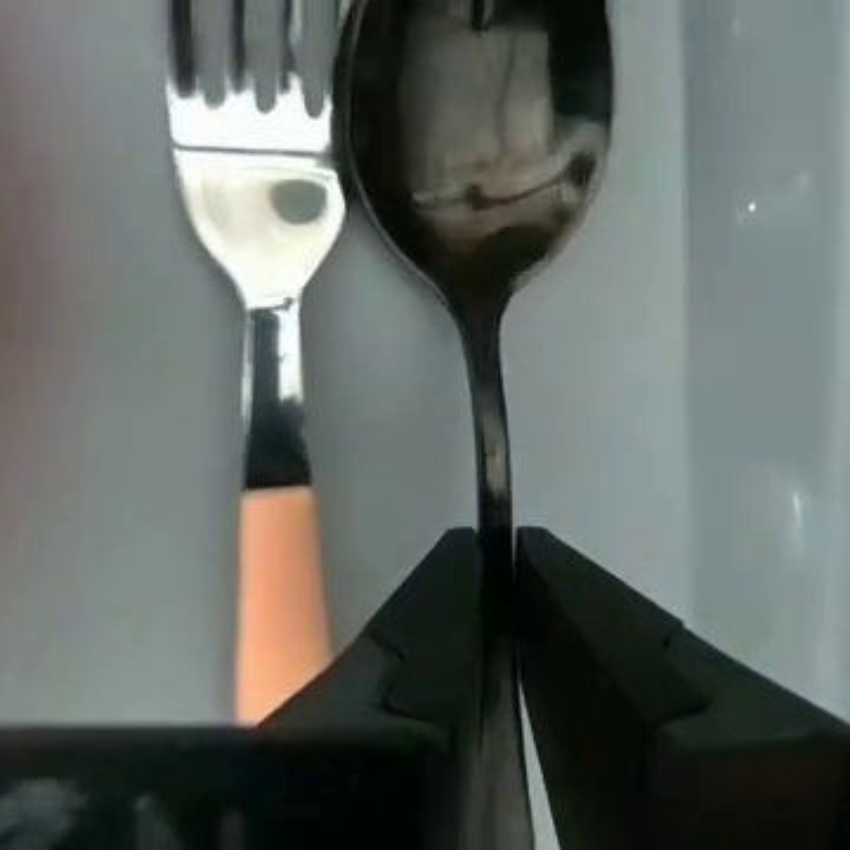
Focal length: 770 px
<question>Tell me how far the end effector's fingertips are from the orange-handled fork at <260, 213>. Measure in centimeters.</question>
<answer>Around 5.6 centimeters</answer>
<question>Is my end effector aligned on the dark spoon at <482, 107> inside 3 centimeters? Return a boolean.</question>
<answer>False</answer>
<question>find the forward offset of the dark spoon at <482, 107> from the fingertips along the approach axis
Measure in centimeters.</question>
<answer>Around 0.7 centimeters</answer>
